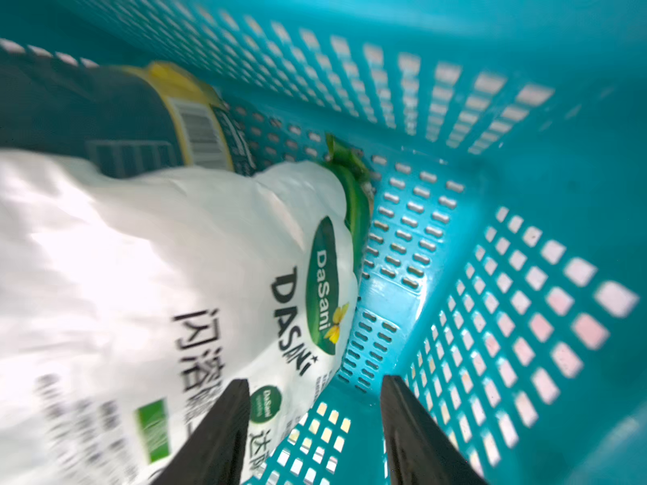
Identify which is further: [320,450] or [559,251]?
[320,450]

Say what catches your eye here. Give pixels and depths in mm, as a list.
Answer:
- white fertilizer bag [96,273]: 73 mm

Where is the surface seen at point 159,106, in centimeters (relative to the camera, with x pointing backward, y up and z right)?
(-11.6, 5.6, -7.3)

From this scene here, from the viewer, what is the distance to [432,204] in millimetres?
166

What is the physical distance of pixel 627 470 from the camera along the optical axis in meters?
0.066

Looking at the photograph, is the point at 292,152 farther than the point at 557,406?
Yes

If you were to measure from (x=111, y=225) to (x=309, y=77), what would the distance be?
98 mm

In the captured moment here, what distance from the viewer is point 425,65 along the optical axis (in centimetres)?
7.7

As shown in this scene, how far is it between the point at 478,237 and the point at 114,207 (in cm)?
16.3

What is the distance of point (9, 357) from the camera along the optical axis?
0.066m

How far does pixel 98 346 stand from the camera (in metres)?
0.076

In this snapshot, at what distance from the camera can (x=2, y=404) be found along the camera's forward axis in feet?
0.220

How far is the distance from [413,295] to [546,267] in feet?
0.306

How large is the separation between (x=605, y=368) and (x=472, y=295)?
2.77 inches

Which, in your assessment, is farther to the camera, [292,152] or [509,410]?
[292,152]

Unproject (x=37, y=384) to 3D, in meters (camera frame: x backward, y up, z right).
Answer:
(-0.070, -0.035, -0.077)

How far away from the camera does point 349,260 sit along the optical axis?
0.479 ft

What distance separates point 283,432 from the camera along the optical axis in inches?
5.91
